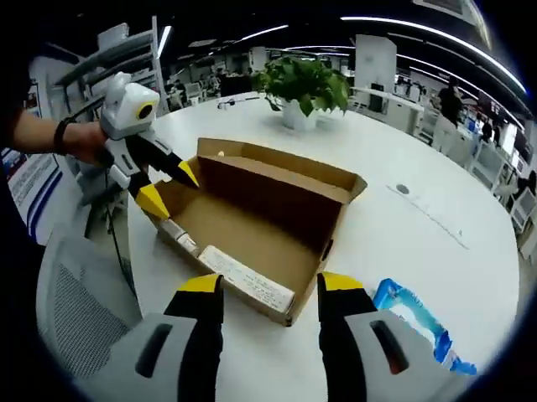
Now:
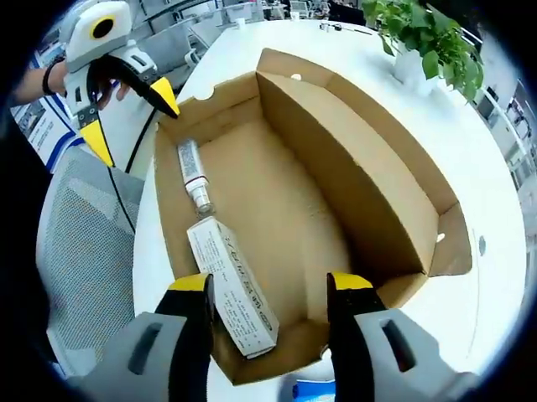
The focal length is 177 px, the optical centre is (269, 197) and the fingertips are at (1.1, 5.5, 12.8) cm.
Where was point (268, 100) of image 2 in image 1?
[211, 174]
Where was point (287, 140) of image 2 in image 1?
[231, 198]
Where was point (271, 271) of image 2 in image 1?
[264, 268]
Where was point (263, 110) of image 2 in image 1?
[206, 185]
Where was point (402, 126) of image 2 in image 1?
[306, 158]
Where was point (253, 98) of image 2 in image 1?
[199, 177]
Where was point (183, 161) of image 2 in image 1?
[167, 227]
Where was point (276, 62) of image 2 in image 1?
[207, 146]
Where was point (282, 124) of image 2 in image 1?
[225, 188]
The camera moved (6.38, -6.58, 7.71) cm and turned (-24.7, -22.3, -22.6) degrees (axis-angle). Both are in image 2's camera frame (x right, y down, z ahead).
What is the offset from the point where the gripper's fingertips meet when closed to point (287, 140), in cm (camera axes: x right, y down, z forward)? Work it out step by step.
Same point in image 1: (231, 198)
Lens distortion: small
Without the rotation = (231, 198) rotated by (24.7, 22.3, 22.6) degrees = (319, 116)
Disparity in x = 319 - 287 = 32 px
Pixels from centre = 319 - 269 = 50 px
Depth = (focal length * move right - pixels from centre * move ahead) / disparity = (177 * 6.38 - 50 * 7.71) / 32 = (1129.26 - 385.5) / 32 = 743.76 / 32 = 23.2 cm
Right of the camera: about 2.5 cm
Down from the camera: about -7.9 cm
Offset = (right, down, depth) - fingertips = (2.5, -7.9, 23.2) - (1.1, 5.5, 12.8) = (1.4, -13.4, 10.4) cm
Between the fingers? no
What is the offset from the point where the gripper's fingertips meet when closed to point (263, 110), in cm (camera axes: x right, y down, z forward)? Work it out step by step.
Same point in image 1: (206, 185)
Lens distortion: small
Without the rotation = (206, 185) rotated by (24.7, 22.3, 22.6) degrees = (299, 92)
Disparity in x = 299 - 263 = 36 px
Pixels from centre = 299 - 269 = 30 px
Depth = (focal length * move right - pixels from centre * move ahead) / disparity = (177 * 6.38 - 30 * 7.71) / 36 = (1129.26 - 231.3) / 36 = 897.96 / 36 = 24.9 cm
Right of the camera: about -1.0 cm
Down from the camera: about -13.5 cm
Offset = (right, down, depth) - fingertips = (-1.0, -13.5, 24.9) - (1.1, 5.5, 12.8) = (-2.1, -19.0, 12.1) cm
Between the fingers? no
